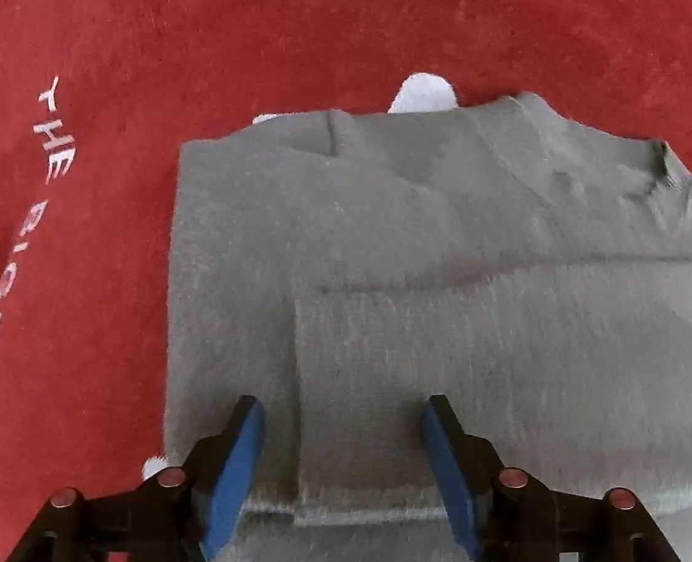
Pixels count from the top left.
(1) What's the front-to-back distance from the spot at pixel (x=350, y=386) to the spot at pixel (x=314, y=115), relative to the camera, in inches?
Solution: 2.6 inches farther.
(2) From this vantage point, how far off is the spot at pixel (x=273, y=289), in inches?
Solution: It's about 5.4 inches away.
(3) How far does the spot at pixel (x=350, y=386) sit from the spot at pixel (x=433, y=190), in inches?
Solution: I'd say 3.8 inches.
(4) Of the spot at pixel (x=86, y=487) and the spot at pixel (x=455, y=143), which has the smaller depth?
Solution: The spot at pixel (x=86, y=487) is nearer the lens.
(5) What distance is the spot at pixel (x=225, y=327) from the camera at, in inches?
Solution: Around 5.2 inches.
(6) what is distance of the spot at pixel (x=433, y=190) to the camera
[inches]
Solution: 6.6 inches or so.
